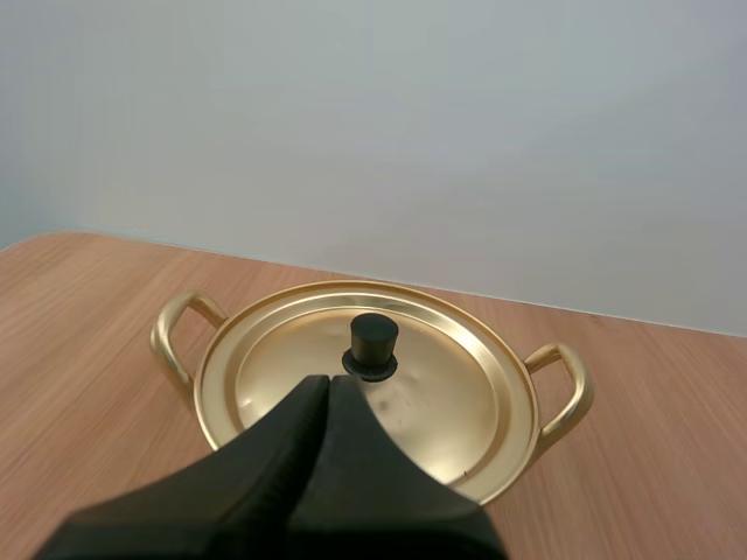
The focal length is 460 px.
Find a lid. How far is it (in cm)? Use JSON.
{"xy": [452, 397], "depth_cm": 22.0}
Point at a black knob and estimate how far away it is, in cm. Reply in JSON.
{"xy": [369, 358], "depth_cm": 21.9}
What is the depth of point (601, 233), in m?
0.406
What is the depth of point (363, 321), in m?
0.226
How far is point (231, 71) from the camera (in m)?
0.356
